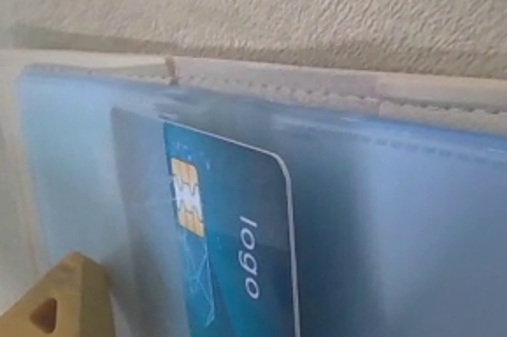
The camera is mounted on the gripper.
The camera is 2.8 in above the table.
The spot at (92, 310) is 0.7 in above the table.
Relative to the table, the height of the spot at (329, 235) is 0.0 in.
